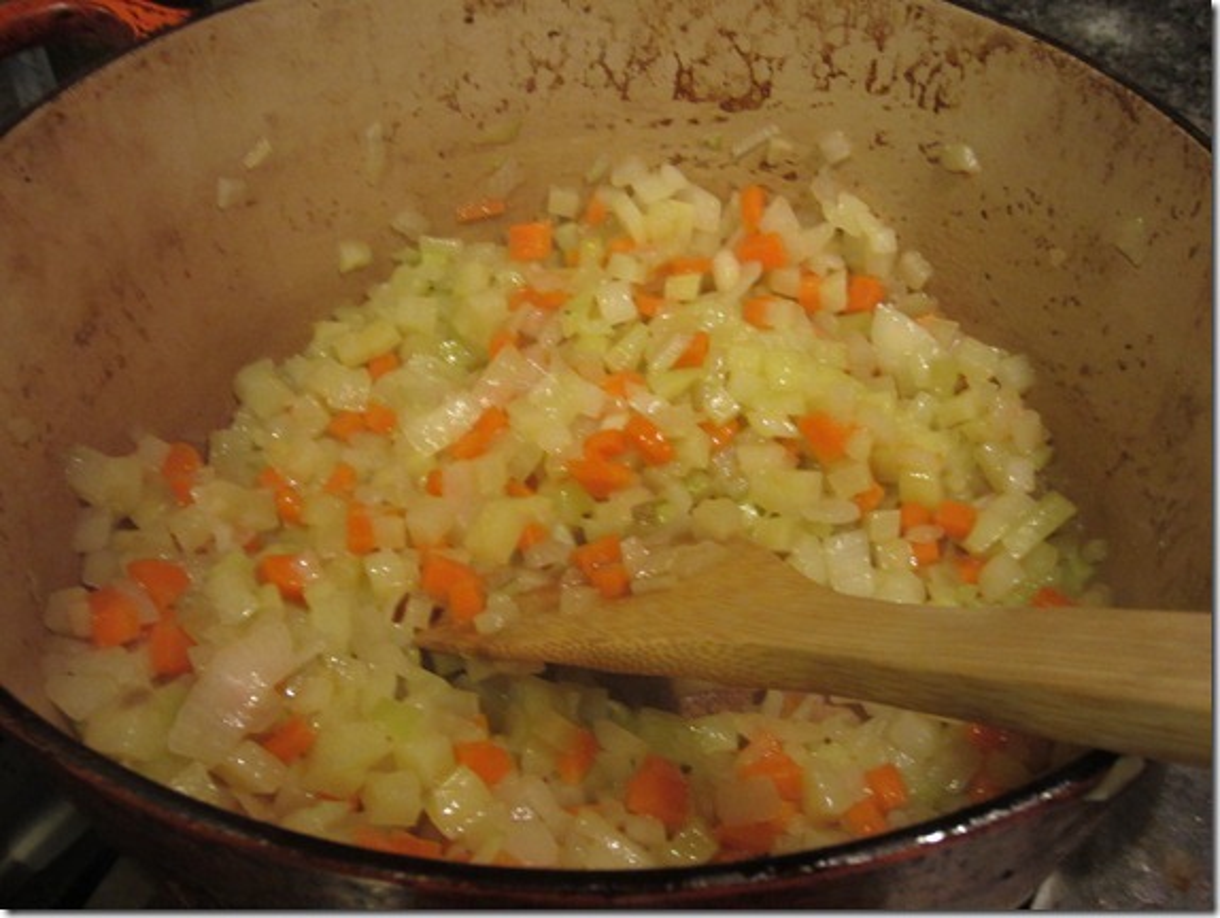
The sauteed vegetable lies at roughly 38.4 centimeters from the camera.
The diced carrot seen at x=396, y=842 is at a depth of 31.7 centimeters.
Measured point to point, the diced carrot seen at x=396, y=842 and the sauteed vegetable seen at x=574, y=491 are 9.6 centimeters apart.
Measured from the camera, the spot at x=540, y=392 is 39.2 centimeters away.
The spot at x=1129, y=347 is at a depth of 36.8 centimeters.
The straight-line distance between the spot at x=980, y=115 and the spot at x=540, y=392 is 11.3 centimeters.
